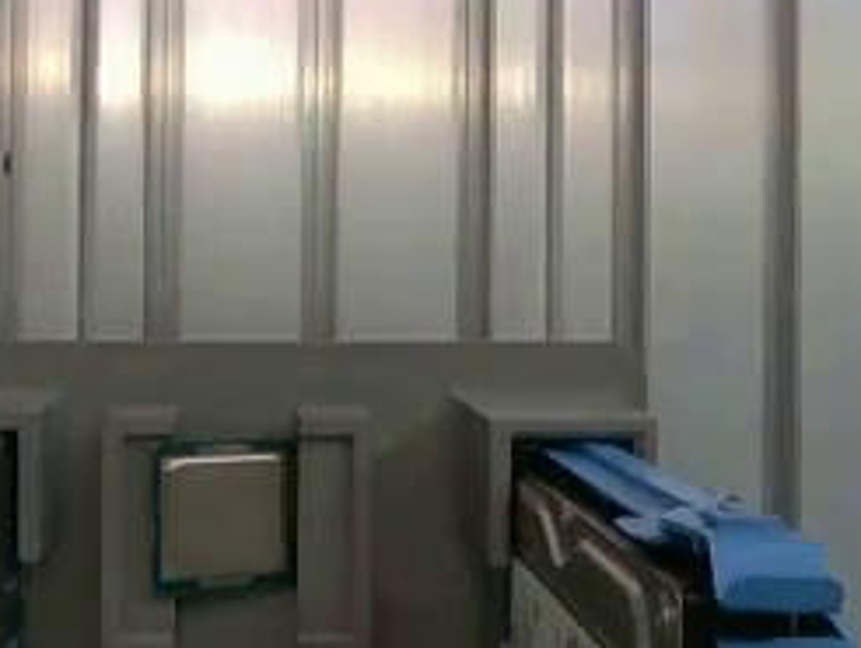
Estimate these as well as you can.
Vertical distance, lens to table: 355 millimeters
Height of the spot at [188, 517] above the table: 19 millimeters
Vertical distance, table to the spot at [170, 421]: 18 millimeters
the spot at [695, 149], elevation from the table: 0 millimeters
